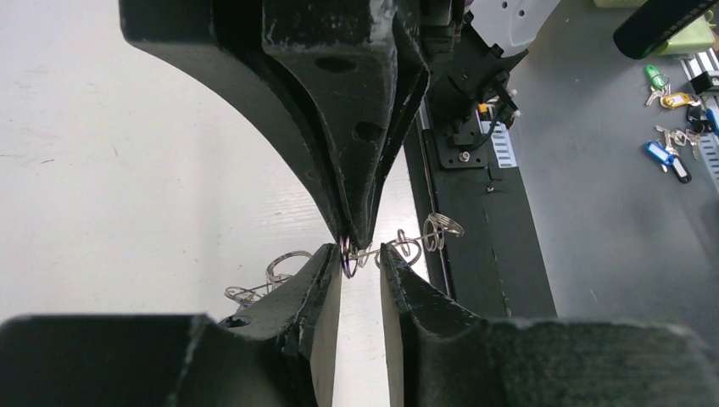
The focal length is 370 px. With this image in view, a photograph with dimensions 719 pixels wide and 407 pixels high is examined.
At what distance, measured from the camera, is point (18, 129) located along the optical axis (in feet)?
1.341

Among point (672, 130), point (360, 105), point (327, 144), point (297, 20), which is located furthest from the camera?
point (672, 130)

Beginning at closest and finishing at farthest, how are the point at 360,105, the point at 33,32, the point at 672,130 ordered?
the point at 360,105
the point at 33,32
the point at 672,130

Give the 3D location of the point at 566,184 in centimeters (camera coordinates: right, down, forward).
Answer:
(28.8, -3.2, 51.9)

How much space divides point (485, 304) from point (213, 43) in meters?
0.440

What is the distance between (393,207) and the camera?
46.0 cm

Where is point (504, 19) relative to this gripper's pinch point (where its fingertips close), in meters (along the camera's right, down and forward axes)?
(0.136, -0.199, 0.201)

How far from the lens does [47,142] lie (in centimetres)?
41.0

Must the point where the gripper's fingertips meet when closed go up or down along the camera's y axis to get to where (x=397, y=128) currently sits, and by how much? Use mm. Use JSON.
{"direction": "up", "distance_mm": 49}

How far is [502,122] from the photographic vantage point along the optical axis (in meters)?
0.525

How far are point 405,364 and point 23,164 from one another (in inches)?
20.21

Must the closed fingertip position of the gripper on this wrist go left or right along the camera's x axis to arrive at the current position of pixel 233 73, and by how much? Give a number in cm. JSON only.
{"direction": "left", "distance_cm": 2.7}

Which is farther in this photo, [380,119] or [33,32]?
[33,32]

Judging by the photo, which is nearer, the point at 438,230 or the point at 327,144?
the point at 327,144

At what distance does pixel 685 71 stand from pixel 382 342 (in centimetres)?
70.1

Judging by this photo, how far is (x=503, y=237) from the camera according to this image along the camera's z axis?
474 millimetres

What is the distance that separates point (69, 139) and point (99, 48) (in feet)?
0.420

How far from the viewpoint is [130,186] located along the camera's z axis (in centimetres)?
41.2

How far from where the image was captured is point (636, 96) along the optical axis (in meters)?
0.599

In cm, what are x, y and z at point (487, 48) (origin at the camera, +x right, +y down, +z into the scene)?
(12.5, -16.1, 37.3)

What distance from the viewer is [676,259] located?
1.685 feet

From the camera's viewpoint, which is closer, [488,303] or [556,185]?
[488,303]

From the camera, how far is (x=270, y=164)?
448 mm

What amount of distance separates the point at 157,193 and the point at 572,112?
0.590m

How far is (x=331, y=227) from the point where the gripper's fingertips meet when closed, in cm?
1.6

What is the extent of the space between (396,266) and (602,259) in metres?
0.493

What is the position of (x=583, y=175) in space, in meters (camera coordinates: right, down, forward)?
(0.318, -0.045, 0.529)
